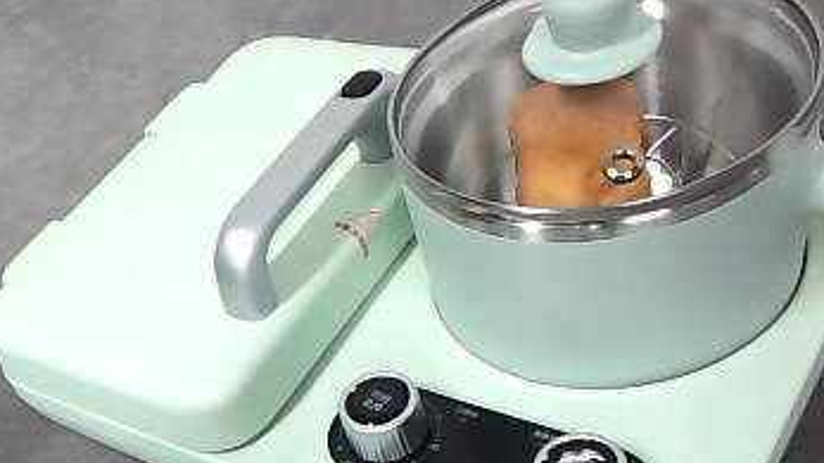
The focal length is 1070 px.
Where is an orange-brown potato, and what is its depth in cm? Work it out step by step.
Location: (566, 129)
Edges: (514, 149), (642, 138)
Size in pixels = sqrt((642 - 514)^2 + (149 - 138)^2) = 128 px
True size ≈ 4.7 cm
Distance = focal length * true size / size in pixels = 1070 * 4.7 / 128 = 39.3 cm
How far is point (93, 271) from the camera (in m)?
0.513
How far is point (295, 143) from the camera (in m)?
0.470
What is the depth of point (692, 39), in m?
0.434
